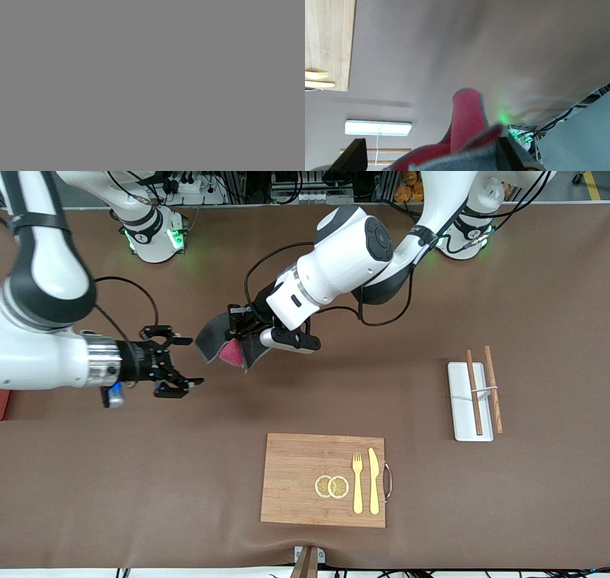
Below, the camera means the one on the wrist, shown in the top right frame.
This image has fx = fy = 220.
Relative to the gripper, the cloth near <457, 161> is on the right.
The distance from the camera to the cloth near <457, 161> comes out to 16.9 cm.
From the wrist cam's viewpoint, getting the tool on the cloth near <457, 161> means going down.
